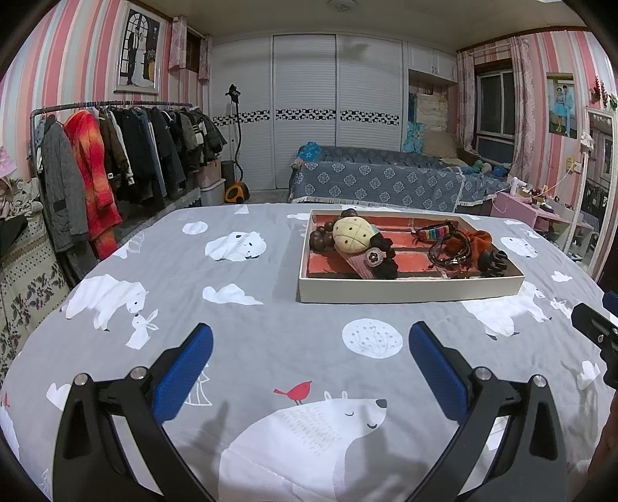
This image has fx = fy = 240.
how far away is pixel (411, 129) from the camera in this shot
[cm] Roughly is fine. Number only. 307
Report the depth value at pixel (194, 288). [cm] Roughly is fine. Number only. 29
Along the viewing direction, how far away is pixel (265, 447)? [cm] Roughly is fine. Number only. 13
closer one? pixel (330, 185) / pixel (444, 307) pixel (444, 307)
In this image, is pixel (350, 334) over 54 cm away from the camera? Yes or no? no
For this image, determine the depth of pixel (240, 342). [cm] Roughly is fine. Number only. 22
